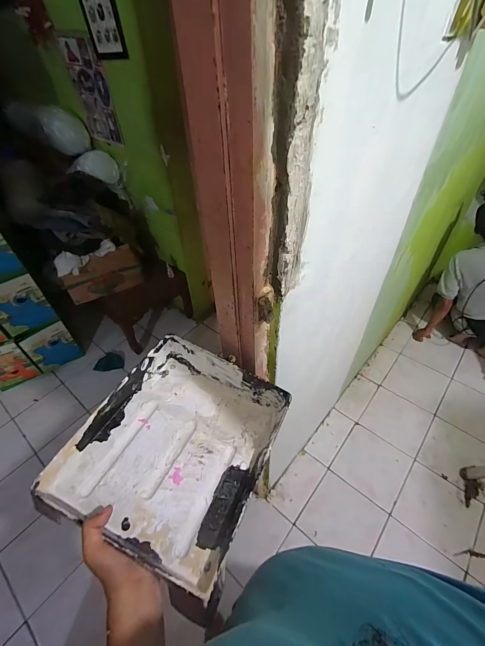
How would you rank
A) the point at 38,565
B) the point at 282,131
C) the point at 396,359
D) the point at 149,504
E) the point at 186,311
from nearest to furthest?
1. the point at 282,131
2. the point at 149,504
3. the point at 38,565
4. the point at 396,359
5. the point at 186,311

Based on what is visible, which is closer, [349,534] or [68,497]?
[68,497]

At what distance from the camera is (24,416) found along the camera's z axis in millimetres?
1860

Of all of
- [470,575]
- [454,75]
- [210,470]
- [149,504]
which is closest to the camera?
[149,504]

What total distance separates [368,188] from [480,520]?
60.32 inches

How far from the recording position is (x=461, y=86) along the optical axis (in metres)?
0.719

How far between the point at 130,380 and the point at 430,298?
7.620 ft

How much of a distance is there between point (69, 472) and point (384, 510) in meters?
1.402

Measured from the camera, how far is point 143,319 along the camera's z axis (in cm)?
209.7

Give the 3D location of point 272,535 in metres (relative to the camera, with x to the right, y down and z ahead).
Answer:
(0.130, 0.937, 1.320)

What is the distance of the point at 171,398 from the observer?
23.88 inches

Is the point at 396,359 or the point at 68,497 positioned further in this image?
the point at 396,359

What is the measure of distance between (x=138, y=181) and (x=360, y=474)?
6.607 ft

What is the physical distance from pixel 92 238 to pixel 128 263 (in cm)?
27.6

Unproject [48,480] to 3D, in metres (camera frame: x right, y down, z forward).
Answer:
(-0.292, 0.237, 0.451)

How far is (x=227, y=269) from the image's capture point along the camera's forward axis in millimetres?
488

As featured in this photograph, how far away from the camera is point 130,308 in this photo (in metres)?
2.002

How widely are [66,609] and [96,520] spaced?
4.701ft

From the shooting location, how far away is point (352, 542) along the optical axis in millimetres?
1284

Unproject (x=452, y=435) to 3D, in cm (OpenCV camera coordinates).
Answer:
(109.7, 59.1, 156.9)

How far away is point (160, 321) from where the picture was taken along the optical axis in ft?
7.330

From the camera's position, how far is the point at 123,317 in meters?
1.992

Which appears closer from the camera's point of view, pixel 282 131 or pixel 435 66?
pixel 282 131
